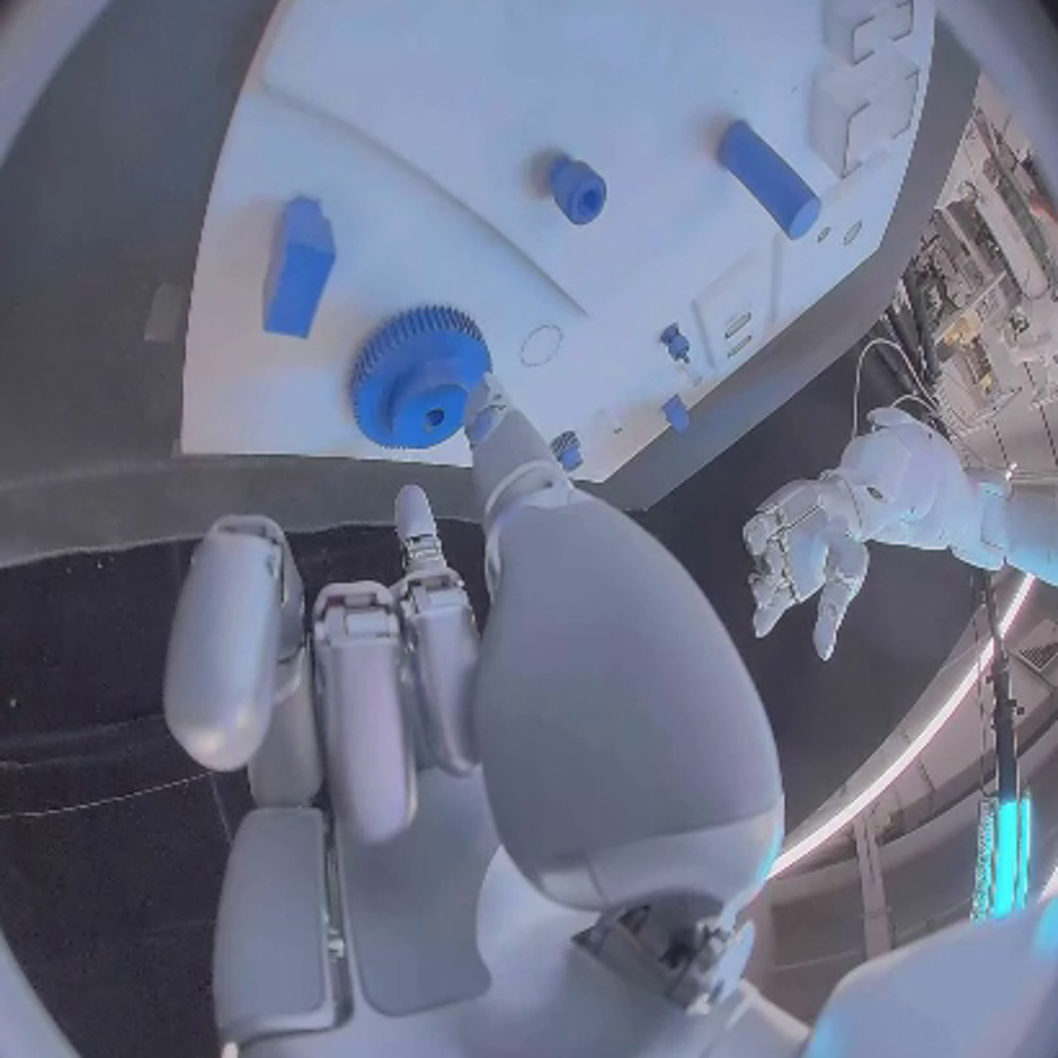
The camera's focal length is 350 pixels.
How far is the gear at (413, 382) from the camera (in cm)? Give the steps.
True size ≈ 5.2 cm
Edge pixels: (384, 444), (448, 309)
Size in pixels = √((448 − 384)² + (444 − 309)²) = 149 px
Depth = focal length × true size ÷ size in pixels = 350 × 5.2 ÷ 149 = 12.2 cm
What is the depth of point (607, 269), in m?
0.12
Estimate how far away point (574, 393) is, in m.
0.22
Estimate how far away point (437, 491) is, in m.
0.24
